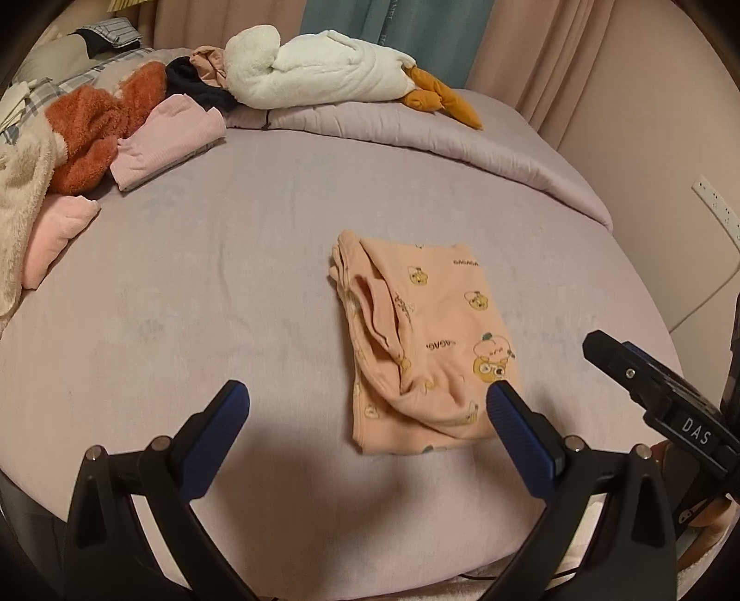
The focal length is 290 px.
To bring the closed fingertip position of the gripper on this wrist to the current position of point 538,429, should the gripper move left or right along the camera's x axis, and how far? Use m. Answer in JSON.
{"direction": "right", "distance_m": 0.054}

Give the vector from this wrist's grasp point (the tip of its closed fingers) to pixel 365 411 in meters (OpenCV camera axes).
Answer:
(-0.005, 0.053, 0.089)

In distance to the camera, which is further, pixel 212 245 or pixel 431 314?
pixel 212 245

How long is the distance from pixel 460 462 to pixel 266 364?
0.190 m

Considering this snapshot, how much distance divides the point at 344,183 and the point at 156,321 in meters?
0.351

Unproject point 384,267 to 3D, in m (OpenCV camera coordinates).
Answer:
(0.013, -0.035, 0.276)

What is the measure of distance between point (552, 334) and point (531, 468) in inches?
13.07

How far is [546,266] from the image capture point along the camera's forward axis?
433mm

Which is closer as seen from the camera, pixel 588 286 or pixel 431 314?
pixel 431 314

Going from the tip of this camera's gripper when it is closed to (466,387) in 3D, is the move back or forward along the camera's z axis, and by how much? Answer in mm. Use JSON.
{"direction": "forward", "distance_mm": 86}

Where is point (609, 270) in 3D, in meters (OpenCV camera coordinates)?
(0.581, -0.082, 0.510)

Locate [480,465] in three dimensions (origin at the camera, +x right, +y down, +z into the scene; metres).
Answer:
(0.097, 0.145, 0.211)

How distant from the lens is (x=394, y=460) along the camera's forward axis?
0.669 ft

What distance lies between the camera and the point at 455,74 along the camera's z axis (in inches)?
38.67

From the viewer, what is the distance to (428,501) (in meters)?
0.186

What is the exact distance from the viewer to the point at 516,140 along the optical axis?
0.772 m

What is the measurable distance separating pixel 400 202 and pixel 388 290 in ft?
0.772

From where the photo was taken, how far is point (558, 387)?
0.283 meters

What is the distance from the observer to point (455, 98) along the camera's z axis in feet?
2.197

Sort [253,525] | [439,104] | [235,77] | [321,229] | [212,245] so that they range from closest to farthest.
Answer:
[253,525], [212,245], [321,229], [235,77], [439,104]

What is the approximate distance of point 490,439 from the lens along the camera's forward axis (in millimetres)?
227

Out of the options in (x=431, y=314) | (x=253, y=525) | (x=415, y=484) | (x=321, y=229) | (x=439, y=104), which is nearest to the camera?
(x=253, y=525)

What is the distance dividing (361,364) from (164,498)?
7.30 inches

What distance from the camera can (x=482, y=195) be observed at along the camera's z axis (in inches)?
20.92

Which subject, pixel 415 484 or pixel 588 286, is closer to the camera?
pixel 415 484

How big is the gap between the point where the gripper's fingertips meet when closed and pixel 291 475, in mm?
123

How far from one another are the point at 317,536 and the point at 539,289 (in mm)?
426
